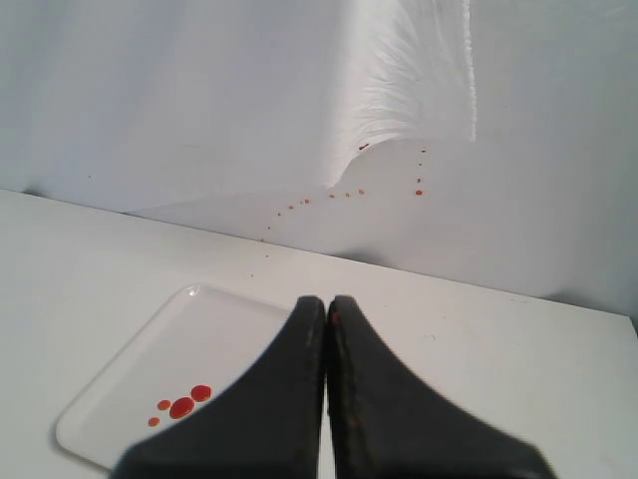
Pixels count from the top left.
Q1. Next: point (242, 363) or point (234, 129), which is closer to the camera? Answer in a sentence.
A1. Point (242, 363) is closest.

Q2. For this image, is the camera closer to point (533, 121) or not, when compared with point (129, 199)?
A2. Yes

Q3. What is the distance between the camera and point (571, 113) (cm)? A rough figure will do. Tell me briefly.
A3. Maybe 59 centimeters.

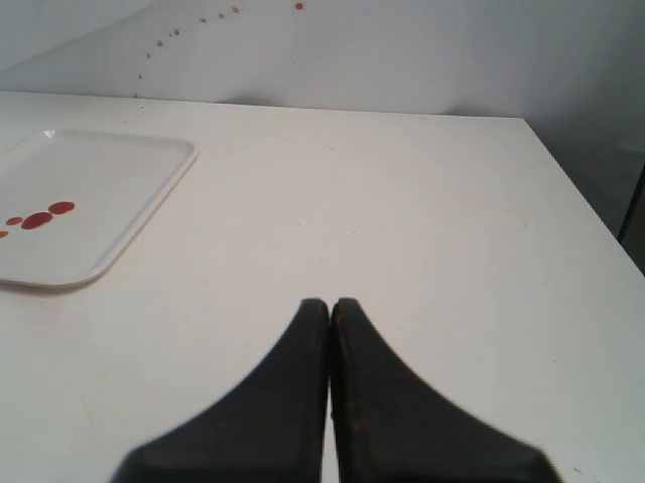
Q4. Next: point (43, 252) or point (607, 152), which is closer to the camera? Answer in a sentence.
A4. Point (43, 252) is closest.

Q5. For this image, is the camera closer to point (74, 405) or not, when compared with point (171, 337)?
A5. Yes

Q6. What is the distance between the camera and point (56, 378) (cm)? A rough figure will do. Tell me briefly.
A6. Maybe 32 centimeters.

